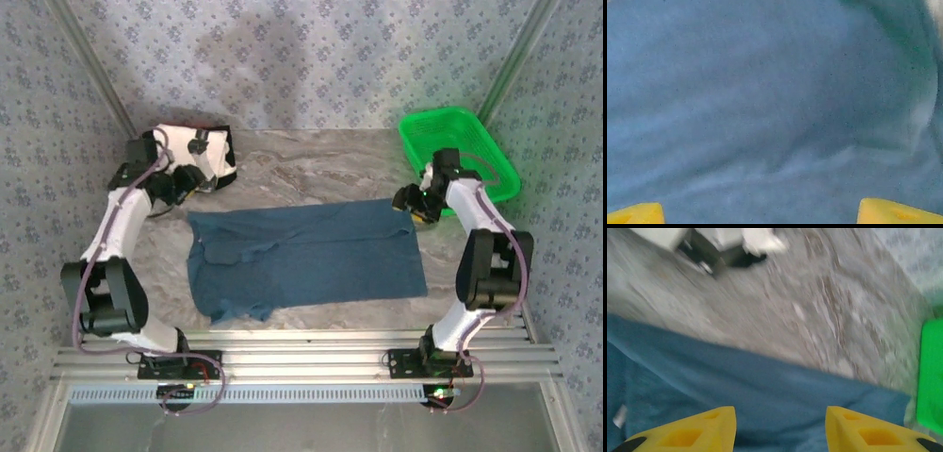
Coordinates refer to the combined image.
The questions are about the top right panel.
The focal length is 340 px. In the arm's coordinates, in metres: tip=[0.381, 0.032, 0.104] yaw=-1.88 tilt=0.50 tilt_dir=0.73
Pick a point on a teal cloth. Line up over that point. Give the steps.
Teal cloth: pixel (739, 71)
Where the gripper would land: (834, 125)
Offset right in the image ≈ -0.053 m
Offset up in the image ≈ 0.026 m
Image right, in the arm's axes = (cos(yaw), sin(yaw)) = (cos(-1.88), sin(-1.88)) = (-0.304, -0.953)
Image up, in the arm's axes = (-sin(yaw), cos(yaw)) = (0.953, -0.304)
Move = offset right × image right + offset up × image up = -0.053 × (-0.304, -0.953) + 0.026 × (0.953, -0.304) = (0.041, 0.043) m
Target = tip + move = (0.381, 0.032) + (0.041, 0.043) = (0.422, 0.075) m
Distance to move = √(0.041² + 0.043²) = 0.059 m
Already lined up (within 0.02 m)? 0.059 ≥ 0.02, so no
